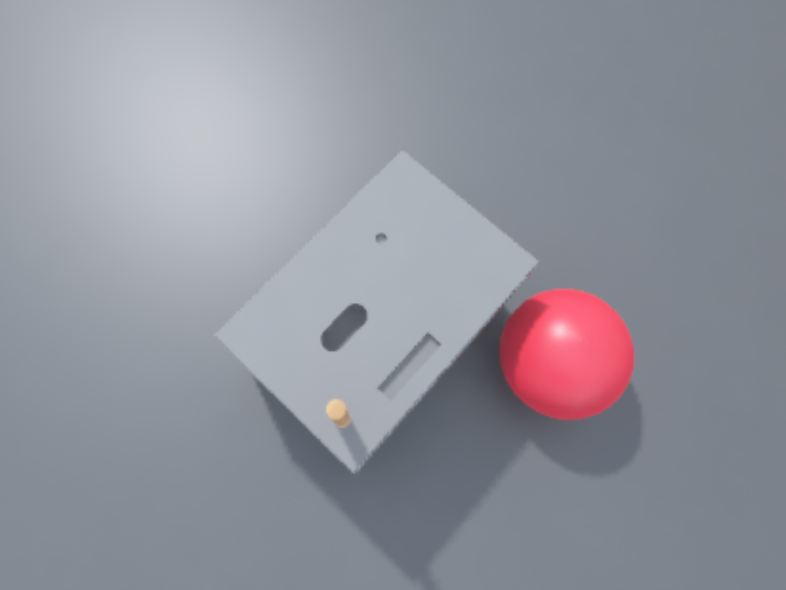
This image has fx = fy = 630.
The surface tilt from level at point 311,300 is 0°.
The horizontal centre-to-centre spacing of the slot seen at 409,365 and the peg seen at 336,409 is 3 cm.
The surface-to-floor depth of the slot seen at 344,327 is 1 cm.
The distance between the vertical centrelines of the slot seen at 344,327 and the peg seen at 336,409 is 3 cm.
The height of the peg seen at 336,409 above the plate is 4 cm.
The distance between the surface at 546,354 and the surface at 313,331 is 9 cm.
